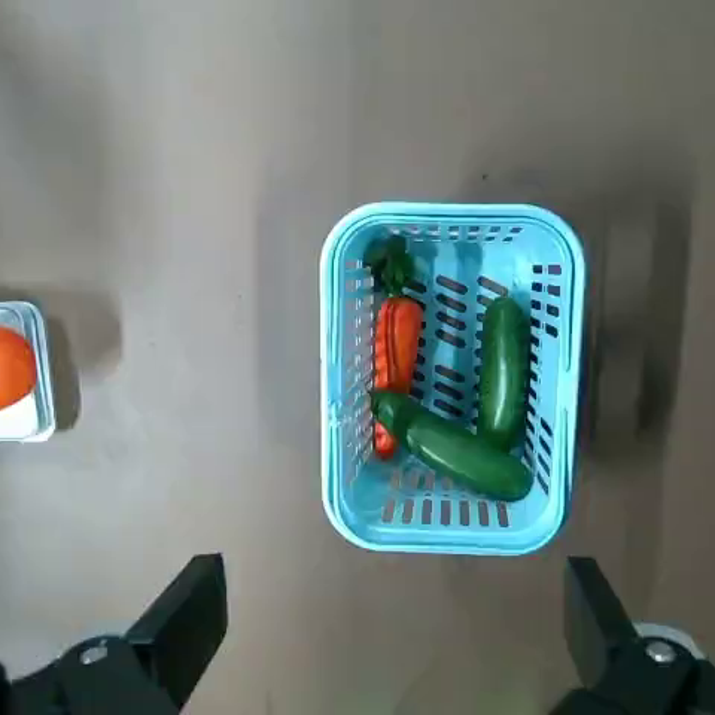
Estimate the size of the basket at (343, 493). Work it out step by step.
True size ≈ 26.9 cm
Edges: (452, 204), (452, 553)
Size in pixels = 553 - 204 = 349 px
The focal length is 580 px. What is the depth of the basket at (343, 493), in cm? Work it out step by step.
Distance = focal length · true size / size in pixels = 580 · 26.9 / 349 = 44.7 cm
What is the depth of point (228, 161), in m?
0.568
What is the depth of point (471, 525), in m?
0.486
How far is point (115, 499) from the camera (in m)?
0.631
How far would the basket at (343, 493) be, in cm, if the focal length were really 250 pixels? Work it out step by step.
Distance = focal length · true size / size in pixels = 250 · 26.9 / 349 = 19.3 cm
